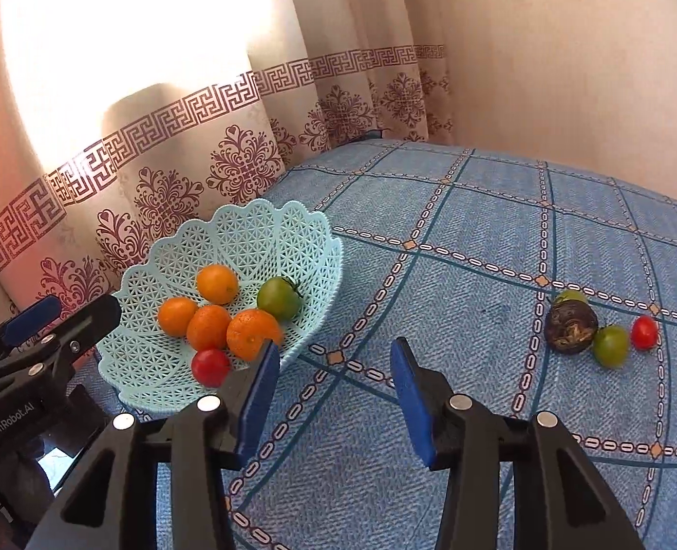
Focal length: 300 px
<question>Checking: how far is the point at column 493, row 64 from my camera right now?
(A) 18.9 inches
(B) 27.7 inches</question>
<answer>(B) 27.7 inches</answer>
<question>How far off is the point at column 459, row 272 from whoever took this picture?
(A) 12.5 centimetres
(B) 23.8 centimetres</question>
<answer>(B) 23.8 centimetres</answer>
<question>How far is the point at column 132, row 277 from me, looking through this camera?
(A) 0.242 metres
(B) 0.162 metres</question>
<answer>(A) 0.242 metres</answer>
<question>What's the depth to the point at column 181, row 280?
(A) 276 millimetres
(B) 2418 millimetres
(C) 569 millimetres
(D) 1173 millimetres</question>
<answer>(A) 276 millimetres</answer>
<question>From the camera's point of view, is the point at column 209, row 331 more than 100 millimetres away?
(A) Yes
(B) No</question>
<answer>(A) Yes</answer>
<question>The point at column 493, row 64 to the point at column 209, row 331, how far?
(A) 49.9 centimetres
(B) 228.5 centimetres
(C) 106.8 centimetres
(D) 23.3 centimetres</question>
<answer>(C) 106.8 centimetres</answer>
